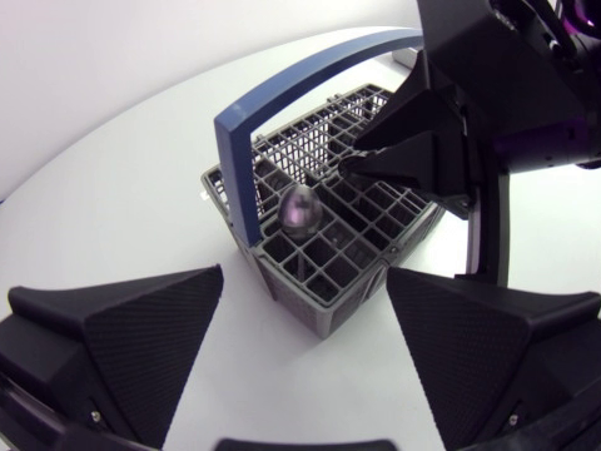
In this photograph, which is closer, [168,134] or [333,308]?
[333,308]

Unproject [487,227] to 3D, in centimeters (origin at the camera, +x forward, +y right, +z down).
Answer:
(9.7, 7.5, 0.2)

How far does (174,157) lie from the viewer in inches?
16.30

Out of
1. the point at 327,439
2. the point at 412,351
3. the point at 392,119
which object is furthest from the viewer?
the point at 327,439

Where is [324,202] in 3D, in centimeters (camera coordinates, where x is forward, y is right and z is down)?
(21.0, 1.8, -1.7)

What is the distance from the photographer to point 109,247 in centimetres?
32.7

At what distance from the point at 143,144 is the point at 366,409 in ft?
1.686

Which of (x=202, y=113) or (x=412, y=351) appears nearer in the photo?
(x=412, y=351)

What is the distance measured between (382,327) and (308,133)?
0.200 metres

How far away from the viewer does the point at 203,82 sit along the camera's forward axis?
1.796 ft

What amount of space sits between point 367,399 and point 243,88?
55.3cm

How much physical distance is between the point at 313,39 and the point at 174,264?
0.675 meters

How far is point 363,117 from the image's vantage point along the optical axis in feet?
0.831

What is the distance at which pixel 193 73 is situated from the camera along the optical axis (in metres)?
0.578

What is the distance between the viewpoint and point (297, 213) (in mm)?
169

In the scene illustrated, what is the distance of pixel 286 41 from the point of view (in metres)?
0.662

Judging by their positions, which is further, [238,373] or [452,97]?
[238,373]

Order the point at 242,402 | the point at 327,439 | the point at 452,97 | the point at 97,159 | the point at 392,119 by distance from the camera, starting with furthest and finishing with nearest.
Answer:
1. the point at 97,159
2. the point at 242,402
3. the point at 327,439
4. the point at 392,119
5. the point at 452,97

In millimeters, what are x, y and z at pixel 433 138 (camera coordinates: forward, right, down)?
(113, 60, -38)

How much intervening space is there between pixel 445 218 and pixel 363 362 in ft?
0.661

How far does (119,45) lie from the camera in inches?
16.34

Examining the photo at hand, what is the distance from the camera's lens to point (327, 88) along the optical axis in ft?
1.636

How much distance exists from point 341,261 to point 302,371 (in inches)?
5.37
